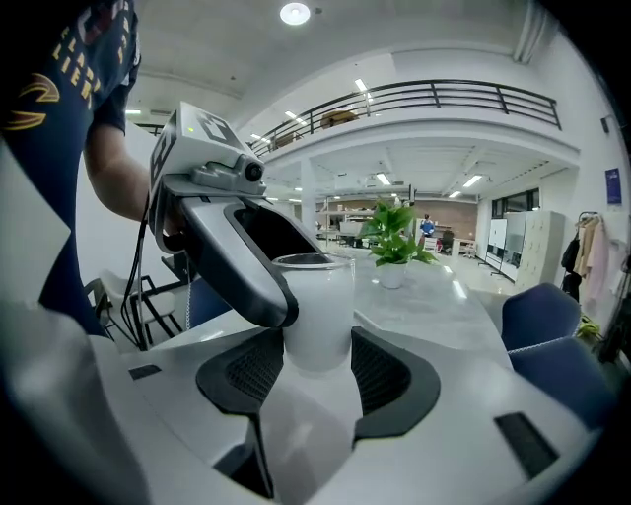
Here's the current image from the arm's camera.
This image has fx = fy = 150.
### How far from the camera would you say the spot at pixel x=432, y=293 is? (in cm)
Around 45.3cm.

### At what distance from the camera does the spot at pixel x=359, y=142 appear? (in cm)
Approximately 226.8cm.

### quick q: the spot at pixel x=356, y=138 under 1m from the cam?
no

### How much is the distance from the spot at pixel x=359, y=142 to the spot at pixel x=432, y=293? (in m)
Looks like 2.844m.

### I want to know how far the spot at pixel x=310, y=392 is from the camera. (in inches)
6.4in.

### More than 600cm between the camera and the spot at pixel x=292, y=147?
no

